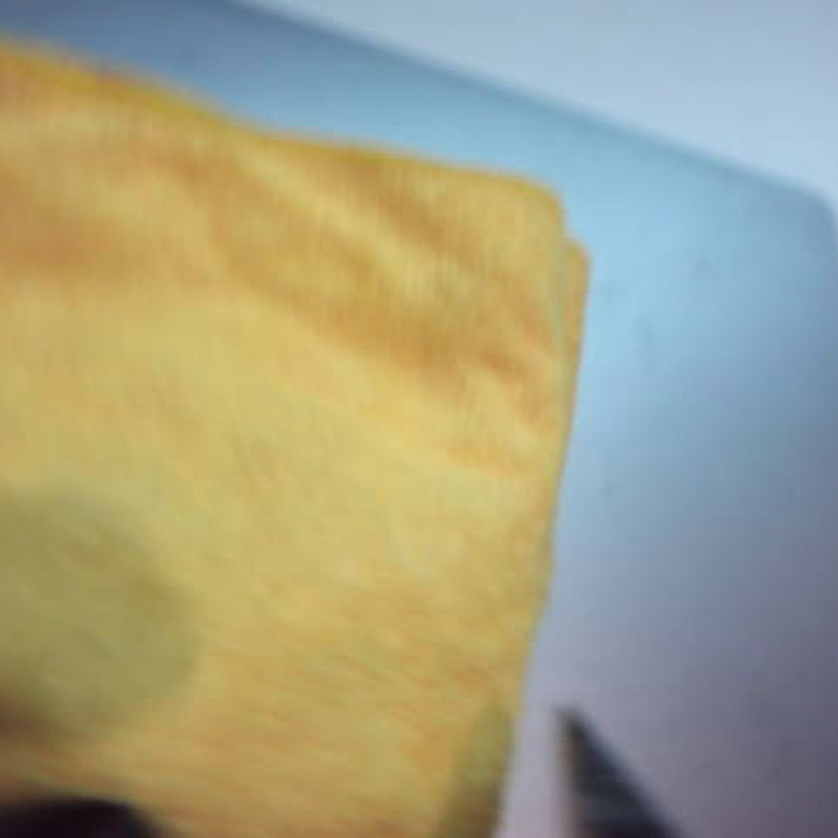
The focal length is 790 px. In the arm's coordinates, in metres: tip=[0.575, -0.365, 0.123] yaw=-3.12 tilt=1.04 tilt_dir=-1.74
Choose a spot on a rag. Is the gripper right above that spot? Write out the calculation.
Rag: at (224, 439)
Going straight down, the gripper lands at: (333, 756)
Error right in the image ≈ -0.022 m
Error up in the image ≈ 0.046 m
Image right, in the arm's axes = (cos(yaw), sin(yaw)) = (cos(-3.12), sin(-3.12)) = (-1.000, -0.022)
Image up, in the arm's axes = (-sin(yaw), cos(yaw)) = (0.022, -1.000)
Move = error right * image right + error up * image up = -0.022 * (-1.000, -0.022) + 0.046 * (0.022, -1.000) = (0.023, -0.046) m
Target = tip + move = (0.575, -0.365) + (0.023, -0.046) = (0.598, -0.411) m
Length of the move = sqrt(0.023^2 + (-0.046)^2) = 0.051 m
Lined up (within 0.02 m)? 0.051 >= 0.02, so no
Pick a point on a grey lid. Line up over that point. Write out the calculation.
Grey lid: at (728, 454)
Going straight down, the gripper lands at: (333, 756)
Error right in the image ≈ 0.098 m
Error up in the image ≈ 0.076 m
Image right, in the arm's axes = (cos(yaw), sin(yaw)) = (cos(-3.12), sin(-3.12)) = (-1.000, -0.022)
Image up, in the arm's axes = (-sin(yaw), cos(yaw)) = (0.022, -1.000)
Move = error right * image right + error up * image up = 0.098 * (-1.000, -0.022) + 0.076 * (0.022, -1.000) = (-0.096, -0.078) m
Target = tip + move = (0.575, -0.365) + (-0.096, -0.078) = (0.479, -0.443) m
Length of the move = sqrt((-0.096)^2 + (-0.078)^2) = 0.124 m
Lined up before the move (within 0.02 m)? 0.124 >= 0.02, so no
